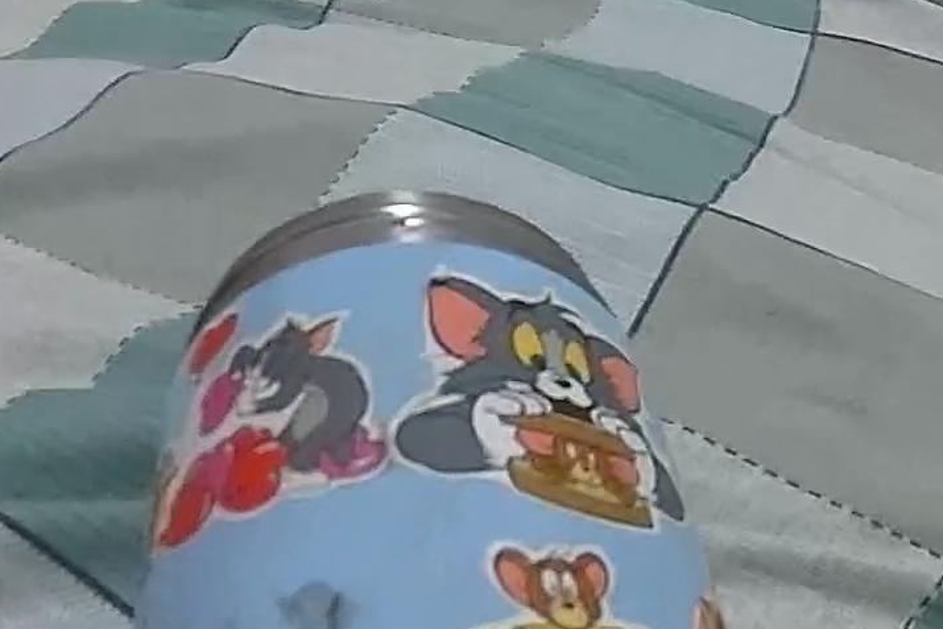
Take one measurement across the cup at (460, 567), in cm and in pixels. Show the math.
Physical size ≈ 6.0 cm
Edge pixels: (147, 568), (708, 567)
Size in the image = √((708 - 147)² + (568 - 567)²) = 561 px
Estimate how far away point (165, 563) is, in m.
0.101
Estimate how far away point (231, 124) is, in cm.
30.4
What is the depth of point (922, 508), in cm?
20.1
